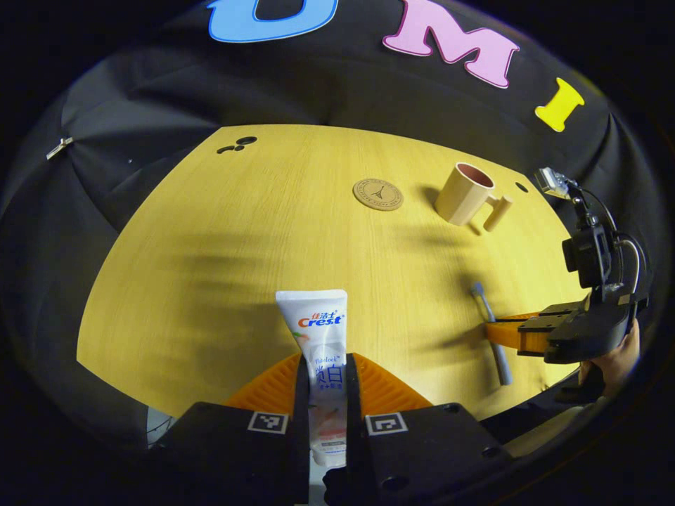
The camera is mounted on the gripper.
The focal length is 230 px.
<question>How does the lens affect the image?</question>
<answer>The wide-angle lens bends straight edges and leaves the corners dark.</answer>
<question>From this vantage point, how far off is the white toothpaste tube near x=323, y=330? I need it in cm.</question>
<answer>11 cm</answer>
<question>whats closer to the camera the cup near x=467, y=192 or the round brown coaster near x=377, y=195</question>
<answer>the cup</answer>
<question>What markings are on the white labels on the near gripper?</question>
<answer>Black-and-white square patterns</answer>
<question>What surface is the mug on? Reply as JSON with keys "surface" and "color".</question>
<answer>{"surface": "wooden table", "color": "light yellow-brown"}</answer>
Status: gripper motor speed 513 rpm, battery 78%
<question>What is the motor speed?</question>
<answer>513 rpm</answer>
